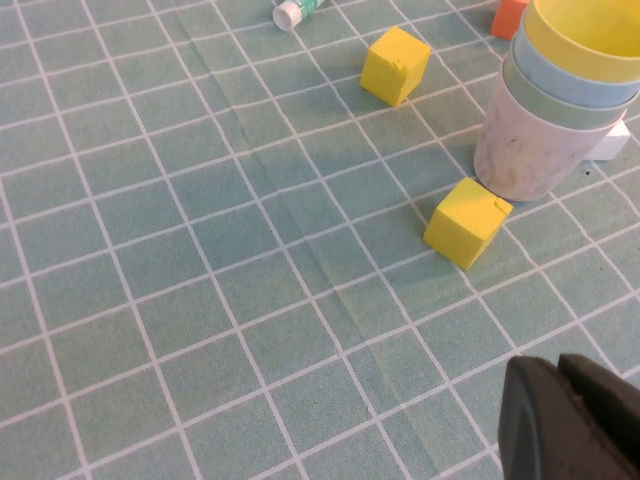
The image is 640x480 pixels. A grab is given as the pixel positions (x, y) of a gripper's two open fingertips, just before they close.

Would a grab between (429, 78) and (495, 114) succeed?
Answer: No

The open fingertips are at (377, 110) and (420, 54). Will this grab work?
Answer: Yes

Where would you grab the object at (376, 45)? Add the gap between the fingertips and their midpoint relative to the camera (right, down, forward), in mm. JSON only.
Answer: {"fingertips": [[362, 60], [424, 96]], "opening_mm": 57, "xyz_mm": [54, -129, 465]}

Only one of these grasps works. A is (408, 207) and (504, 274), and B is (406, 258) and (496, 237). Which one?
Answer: A

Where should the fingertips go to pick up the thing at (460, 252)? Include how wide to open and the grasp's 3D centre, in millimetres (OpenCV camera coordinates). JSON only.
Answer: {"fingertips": [[418, 194], [509, 271]], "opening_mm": 77, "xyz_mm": [91, -9, 394]}

